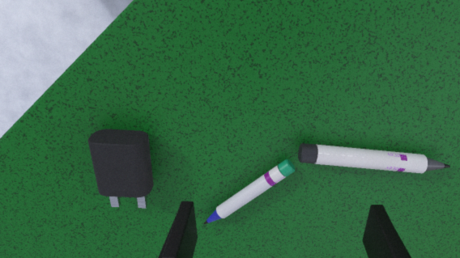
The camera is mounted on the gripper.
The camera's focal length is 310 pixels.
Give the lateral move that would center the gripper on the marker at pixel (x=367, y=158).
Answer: Right 7.2cm
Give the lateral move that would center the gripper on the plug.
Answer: Left 11.2cm
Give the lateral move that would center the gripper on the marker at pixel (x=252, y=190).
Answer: Left 1.7cm
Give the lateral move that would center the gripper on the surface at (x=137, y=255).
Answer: Left 13.1cm
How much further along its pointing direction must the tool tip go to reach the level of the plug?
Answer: 7.6cm
